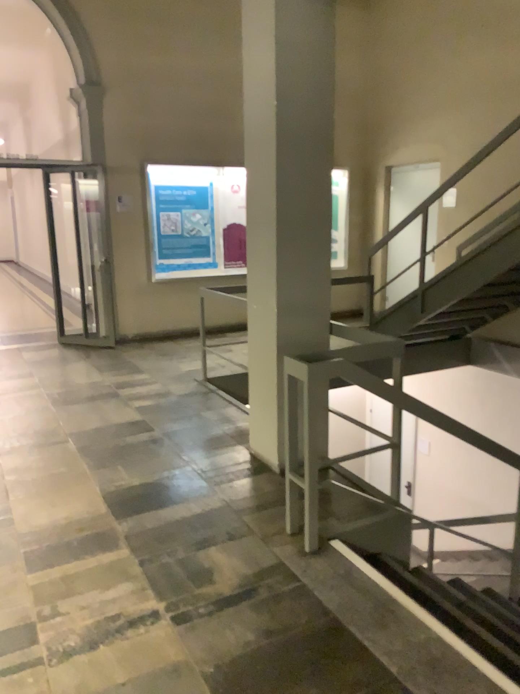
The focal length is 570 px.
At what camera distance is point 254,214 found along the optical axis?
321 centimetres

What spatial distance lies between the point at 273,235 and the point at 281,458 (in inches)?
50.8

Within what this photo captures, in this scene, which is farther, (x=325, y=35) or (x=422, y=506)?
(x=422, y=506)

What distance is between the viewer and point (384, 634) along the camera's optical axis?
6.87ft

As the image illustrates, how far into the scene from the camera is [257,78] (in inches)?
119

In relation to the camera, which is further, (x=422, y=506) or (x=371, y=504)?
(x=422, y=506)

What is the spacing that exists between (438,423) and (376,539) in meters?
0.68

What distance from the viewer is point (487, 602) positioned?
110 inches

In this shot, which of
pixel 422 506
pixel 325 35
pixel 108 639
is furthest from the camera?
pixel 422 506

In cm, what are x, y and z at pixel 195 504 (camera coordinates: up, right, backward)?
(-89, -35, -307)

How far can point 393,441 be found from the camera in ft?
10.1

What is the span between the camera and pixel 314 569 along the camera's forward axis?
2.50 metres

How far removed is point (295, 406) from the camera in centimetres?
279

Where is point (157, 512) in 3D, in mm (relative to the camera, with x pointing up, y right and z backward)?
(-912, -537, -2992)

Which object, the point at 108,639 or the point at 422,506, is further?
the point at 422,506

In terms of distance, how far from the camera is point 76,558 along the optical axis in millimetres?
2596

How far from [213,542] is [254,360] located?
117 centimetres

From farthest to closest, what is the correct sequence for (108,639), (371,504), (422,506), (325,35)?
(422,506) → (325,35) → (371,504) → (108,639)

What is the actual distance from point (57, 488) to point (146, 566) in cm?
102

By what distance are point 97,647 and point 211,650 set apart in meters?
0.42

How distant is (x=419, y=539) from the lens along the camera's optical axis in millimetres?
3555

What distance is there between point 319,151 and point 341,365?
129 centimetres

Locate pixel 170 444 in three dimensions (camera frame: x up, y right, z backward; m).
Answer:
(-0.72, -0.61, -3.89)
